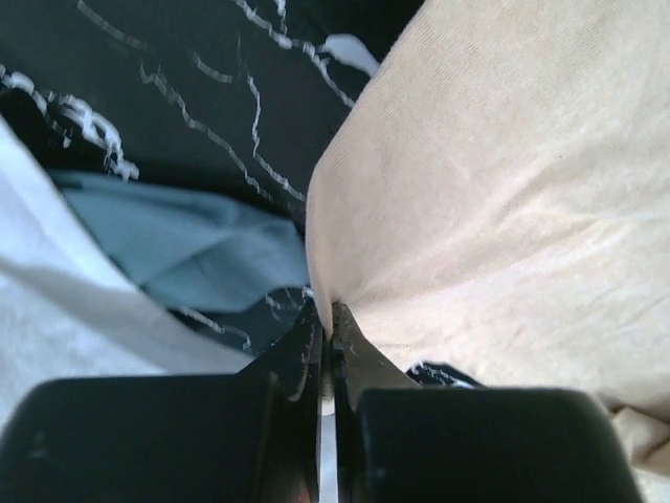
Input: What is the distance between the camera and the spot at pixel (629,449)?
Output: around 22.3 centimeters
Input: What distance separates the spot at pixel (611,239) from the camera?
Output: around 16.1 centimeters
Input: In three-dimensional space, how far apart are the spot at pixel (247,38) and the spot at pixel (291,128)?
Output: around 3.5 centimeters
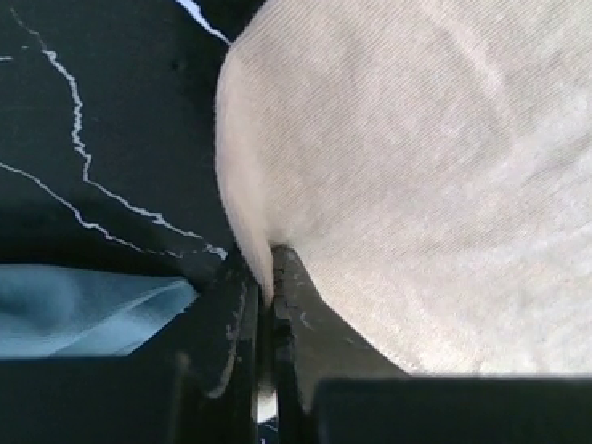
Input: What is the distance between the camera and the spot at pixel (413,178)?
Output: around 13.2 centimeters
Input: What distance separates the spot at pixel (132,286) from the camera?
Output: around 15.1 centimeters
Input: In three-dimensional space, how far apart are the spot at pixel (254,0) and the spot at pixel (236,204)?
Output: around 4.4 centimeters
